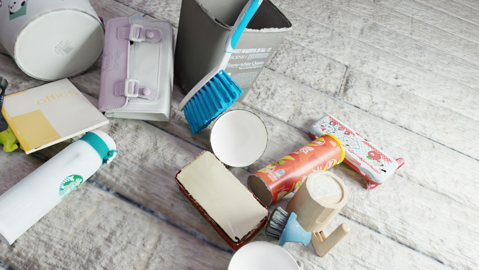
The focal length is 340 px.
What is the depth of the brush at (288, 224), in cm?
56.7
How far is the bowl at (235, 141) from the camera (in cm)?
70.3
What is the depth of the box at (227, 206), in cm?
59.9
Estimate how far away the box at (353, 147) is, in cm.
76.8
